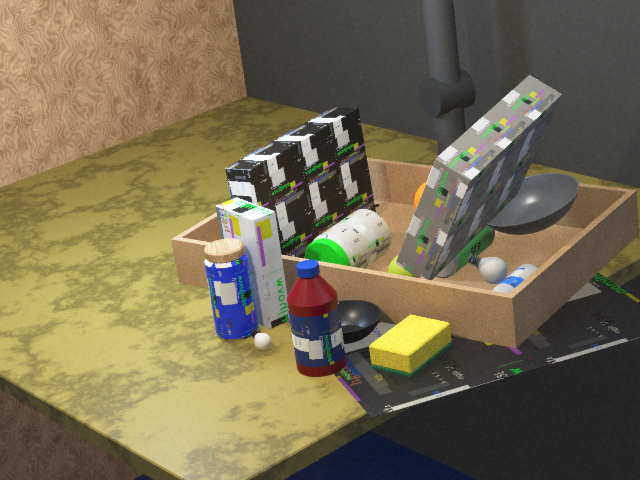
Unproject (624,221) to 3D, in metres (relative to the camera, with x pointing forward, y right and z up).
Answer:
(2.198, 0.459, 0.028)

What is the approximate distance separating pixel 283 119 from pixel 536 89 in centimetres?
97.9

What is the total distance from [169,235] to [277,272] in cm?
45.2

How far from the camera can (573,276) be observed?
2.077 m

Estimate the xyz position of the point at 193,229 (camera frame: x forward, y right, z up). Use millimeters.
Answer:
(2299, -200, 17)

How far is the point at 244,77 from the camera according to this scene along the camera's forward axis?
10.403 ft

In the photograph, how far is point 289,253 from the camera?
7.388ft

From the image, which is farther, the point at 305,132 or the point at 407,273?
the point at 305,132

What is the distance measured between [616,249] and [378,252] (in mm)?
358

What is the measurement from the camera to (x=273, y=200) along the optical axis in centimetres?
221.0

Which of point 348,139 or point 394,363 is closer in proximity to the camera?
point 394,363

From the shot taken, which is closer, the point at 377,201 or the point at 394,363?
the point at 394,363

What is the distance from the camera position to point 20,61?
2802 millimetres

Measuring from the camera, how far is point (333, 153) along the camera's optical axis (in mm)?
2324

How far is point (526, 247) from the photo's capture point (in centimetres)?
225.2

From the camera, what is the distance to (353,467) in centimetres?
314.4

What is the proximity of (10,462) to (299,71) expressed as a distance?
3.281ft
